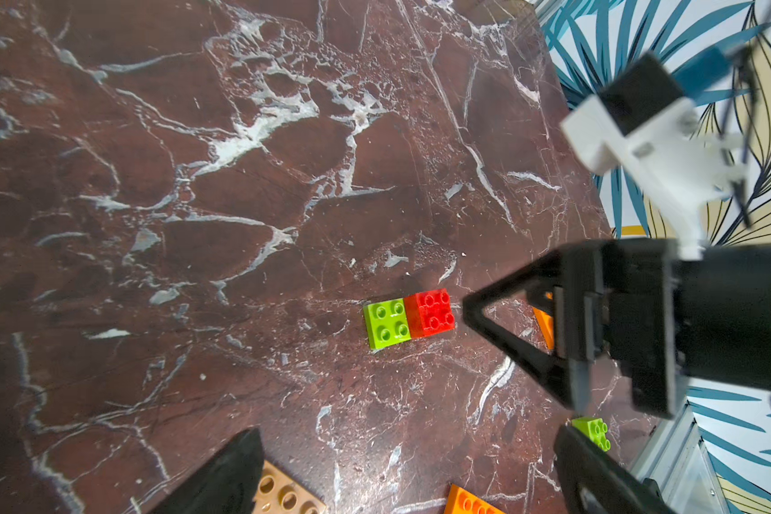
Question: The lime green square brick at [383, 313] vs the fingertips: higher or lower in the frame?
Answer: Higher

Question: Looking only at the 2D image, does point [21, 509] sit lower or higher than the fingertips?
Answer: Lower

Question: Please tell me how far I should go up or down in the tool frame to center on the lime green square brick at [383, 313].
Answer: Down: 1.8 inches

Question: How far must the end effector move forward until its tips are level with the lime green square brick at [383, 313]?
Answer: Roughly 5.1 inches

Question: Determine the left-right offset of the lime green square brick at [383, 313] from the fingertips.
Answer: Left: 0.7 inches

